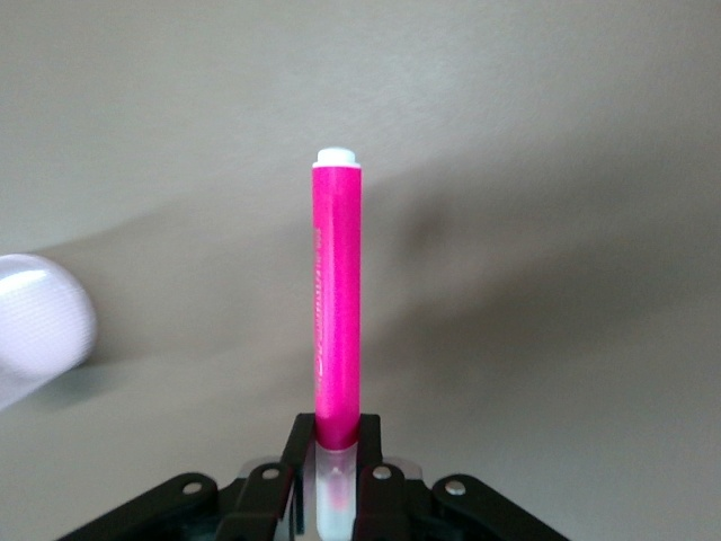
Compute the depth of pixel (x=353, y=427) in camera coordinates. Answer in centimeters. Approx. 14.4 cm
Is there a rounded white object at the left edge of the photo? Yes, a rounded white object is partly in view at the left edge.
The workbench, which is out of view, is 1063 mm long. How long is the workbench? 1063 mm
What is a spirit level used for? A spirit level is used to check whether a surface is perfectly horizontal or vertical.
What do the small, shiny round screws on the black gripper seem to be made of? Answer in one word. Metal
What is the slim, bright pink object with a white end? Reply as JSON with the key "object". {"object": "marker"}
